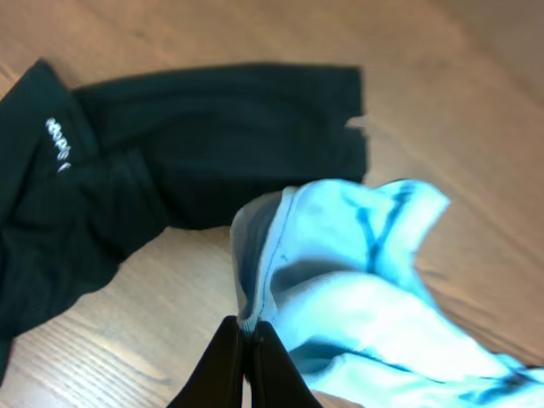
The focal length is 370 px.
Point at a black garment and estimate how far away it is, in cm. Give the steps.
Pixel: (170, 145)
Endpoints: (31, 68), (135, 250)
Size in pixels = sqrt((135 - 31)^2 + (250 - 68)^2) = 210 px
Actual size ≈ 21.1 cm
Distance = focal length * actual size / size in pixels = 370 * 21.1 / 210 = 37.2 cm
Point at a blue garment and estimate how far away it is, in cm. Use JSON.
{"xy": [329, 236], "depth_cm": 39.5}
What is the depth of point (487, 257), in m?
0.448
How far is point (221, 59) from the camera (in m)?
0.409
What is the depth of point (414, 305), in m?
0.403
